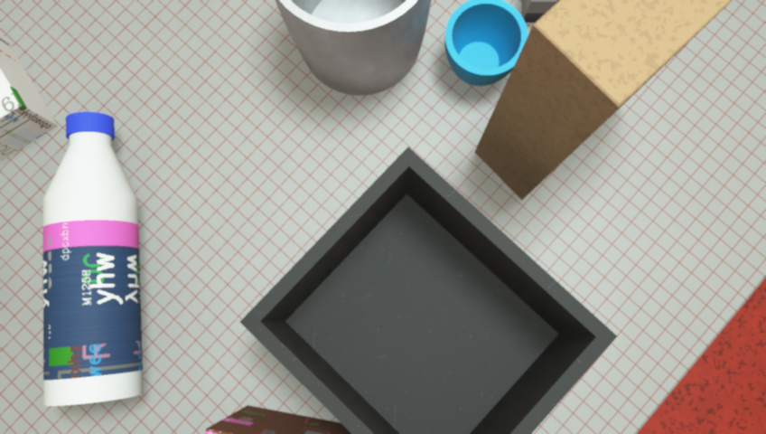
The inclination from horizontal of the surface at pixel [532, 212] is 0 degrees.
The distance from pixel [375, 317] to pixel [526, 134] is 162 millimeters.
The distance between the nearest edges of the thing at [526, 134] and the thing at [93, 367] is 231 millimeters.
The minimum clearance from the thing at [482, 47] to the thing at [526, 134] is 19 millimeters.
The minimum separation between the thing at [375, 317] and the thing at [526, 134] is 45 millimeters.
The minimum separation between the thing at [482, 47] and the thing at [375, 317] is 74 millimeters.
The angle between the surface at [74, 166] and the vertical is 66 degrees.
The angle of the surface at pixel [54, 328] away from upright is 65 degrees.
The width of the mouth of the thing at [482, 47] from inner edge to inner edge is 45 millimeters.
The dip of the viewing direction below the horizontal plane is 81 degrees.
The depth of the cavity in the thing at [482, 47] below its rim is 42 millimeters.
